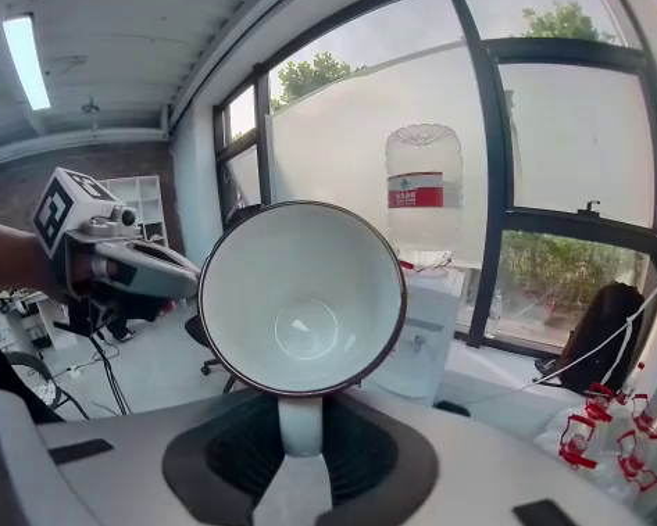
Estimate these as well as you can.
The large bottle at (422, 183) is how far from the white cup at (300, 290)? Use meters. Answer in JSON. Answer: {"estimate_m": 0.60}
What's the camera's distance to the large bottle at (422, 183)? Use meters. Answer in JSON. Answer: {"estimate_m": 0.57}
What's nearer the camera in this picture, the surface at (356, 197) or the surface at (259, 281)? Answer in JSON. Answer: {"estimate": "surface at (259, 281)"}
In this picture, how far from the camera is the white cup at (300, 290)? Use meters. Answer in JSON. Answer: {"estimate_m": 0.10}
